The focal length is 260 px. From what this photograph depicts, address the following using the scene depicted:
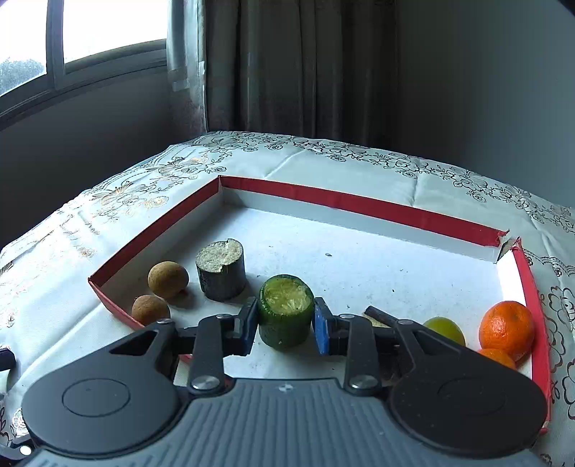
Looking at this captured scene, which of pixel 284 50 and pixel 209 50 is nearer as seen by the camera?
pixel 209 50

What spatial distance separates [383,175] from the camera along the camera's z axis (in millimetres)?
372

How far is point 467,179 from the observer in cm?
38.5

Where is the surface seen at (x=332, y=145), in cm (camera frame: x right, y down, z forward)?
(9.1, -17.6, 48.2)

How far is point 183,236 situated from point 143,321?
4.64 inches

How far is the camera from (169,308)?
182 mm

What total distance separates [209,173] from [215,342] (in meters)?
0.350

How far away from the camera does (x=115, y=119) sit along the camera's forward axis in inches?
24.25

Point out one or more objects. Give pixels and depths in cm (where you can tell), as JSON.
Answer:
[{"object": "dark stub", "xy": [221, 274], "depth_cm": 17.4}, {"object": "green fruit", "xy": [444, 329]}, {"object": "dark curtain", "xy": [306, 64], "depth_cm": 68.6}, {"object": "green stub", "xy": [285, 316], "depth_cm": 12.3}, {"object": "red box", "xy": [359, 204], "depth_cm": 24.5}, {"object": "window", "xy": [90, 36]}]

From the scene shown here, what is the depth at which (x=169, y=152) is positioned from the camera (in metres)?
0.506

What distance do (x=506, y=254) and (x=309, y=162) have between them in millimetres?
307

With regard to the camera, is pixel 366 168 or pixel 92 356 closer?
pixel 92 356

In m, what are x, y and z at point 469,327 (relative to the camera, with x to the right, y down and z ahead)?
(0.138, 0.066, 0.158)

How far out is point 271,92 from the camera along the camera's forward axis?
2.179 feet

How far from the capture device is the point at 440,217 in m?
0.218

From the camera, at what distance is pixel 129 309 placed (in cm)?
17.9

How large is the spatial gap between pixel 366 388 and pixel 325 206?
0.709 feet

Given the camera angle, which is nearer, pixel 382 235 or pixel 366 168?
pixel 382 235
